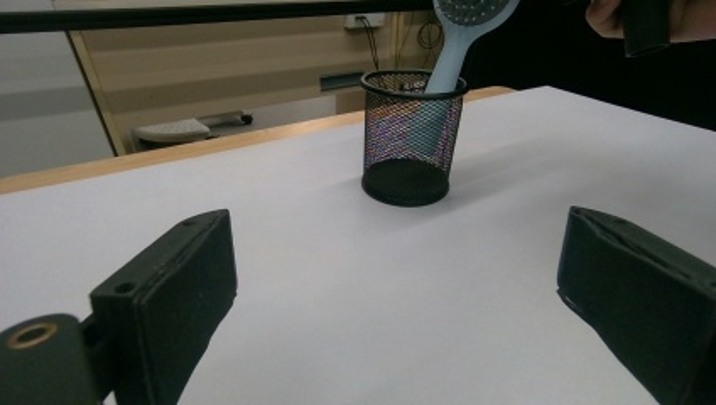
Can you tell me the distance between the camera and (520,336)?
0.678ft

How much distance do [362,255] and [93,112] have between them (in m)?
1.279

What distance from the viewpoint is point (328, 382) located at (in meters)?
0.184

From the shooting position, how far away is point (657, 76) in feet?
2.733

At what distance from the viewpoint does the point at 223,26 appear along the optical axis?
1.252 metres

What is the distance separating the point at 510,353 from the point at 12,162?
1465 millimetres

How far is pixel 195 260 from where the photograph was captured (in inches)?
2.97

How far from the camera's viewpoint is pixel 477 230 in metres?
0.291

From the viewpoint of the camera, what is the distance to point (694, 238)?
0.924 ft

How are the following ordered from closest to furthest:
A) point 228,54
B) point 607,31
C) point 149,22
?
point 607,31 → point 149,22 → point 228,54

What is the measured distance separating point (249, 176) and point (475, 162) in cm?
23.8

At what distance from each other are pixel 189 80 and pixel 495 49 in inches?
43.31

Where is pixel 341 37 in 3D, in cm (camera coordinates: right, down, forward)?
(-6.7, -66.8, 148.0)

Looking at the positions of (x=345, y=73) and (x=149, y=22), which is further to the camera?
(x=345, y=73)

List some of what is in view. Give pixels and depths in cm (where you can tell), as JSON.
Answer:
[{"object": "light-blue hairbrush", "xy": [461, 34], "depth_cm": 29.7}, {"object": "black mesh cup", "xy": [411, 139]}]

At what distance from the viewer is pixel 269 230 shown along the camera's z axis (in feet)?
0.956

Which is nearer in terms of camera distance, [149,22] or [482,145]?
[482,145]

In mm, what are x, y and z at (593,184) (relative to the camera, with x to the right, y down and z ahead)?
(228, -18, 354)
